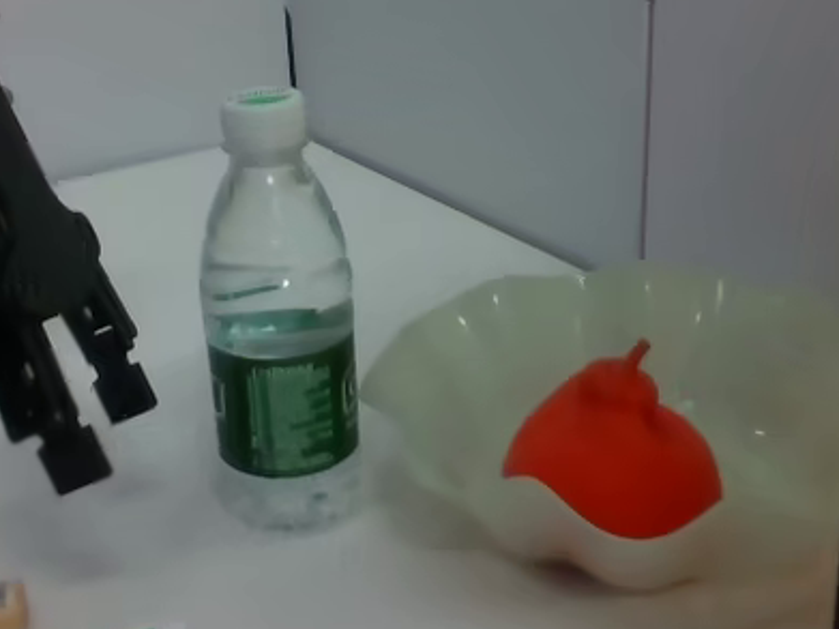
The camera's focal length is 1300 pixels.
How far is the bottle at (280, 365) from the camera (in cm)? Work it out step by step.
Actual size ≈ 17.8 cm
Endpoints: (267, 88), (289, 530)
Size in the image = √((289 − 267)² + (530 − 88)²) = 443 px
Distance from the camera = focal length × actual size / size in the image = 1300 × 17.8 / 443 = 52.2 cm
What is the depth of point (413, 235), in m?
0.834
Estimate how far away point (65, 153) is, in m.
0.972
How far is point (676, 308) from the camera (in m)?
0.602
